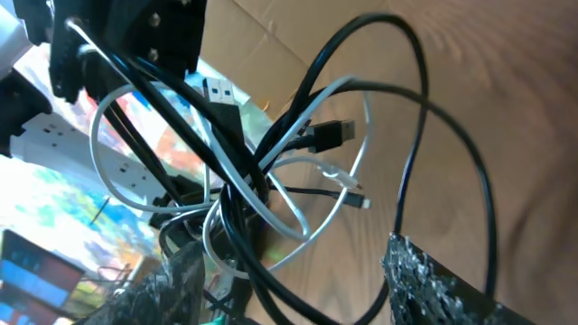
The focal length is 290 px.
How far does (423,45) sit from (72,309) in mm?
2261

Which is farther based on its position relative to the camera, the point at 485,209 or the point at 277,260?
the point at 277,260

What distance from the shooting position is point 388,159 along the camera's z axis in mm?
337

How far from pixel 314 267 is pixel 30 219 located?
1870 mm

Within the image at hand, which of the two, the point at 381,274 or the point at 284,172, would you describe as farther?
the point at 284,172

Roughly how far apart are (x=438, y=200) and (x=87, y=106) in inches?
46.25

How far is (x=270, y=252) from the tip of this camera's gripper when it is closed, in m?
0.357

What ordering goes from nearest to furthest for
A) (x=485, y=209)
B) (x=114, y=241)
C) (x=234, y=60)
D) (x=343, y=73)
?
(x=485, y=209) < (x=343, y=73) < (x=234, y=60) < (x=114, y=241)

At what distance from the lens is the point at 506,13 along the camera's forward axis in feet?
1.034

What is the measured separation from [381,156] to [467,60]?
0.460 feet

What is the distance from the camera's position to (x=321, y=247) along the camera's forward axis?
0.342 metres

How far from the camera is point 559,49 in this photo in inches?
9.30

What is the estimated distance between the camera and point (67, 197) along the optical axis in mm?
1451

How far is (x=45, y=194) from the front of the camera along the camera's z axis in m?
1.449

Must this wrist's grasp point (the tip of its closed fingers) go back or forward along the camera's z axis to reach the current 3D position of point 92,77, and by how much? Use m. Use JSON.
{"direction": "forward", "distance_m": 0.025}

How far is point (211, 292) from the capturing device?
0.443 meters

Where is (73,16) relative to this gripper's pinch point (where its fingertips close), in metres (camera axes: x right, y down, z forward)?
(-0.091, -0.097, 0.030)

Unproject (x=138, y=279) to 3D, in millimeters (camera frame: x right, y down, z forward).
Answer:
(-744, 596, 1467)

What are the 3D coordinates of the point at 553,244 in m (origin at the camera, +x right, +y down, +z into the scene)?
(0.151, 0.047, 0.165)

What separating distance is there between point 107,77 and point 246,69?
0.835m

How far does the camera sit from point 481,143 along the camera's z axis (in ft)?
0.798

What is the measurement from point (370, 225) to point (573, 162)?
0.162 meters

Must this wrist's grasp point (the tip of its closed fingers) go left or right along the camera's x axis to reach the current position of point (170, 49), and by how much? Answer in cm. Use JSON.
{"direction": "left", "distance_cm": 7.2}

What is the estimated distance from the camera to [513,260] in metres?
0.176

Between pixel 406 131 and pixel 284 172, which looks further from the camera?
pixel 284 172

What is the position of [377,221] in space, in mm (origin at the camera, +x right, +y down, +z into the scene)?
(91, 60, 291)

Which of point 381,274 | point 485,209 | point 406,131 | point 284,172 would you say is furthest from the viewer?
point 284,172
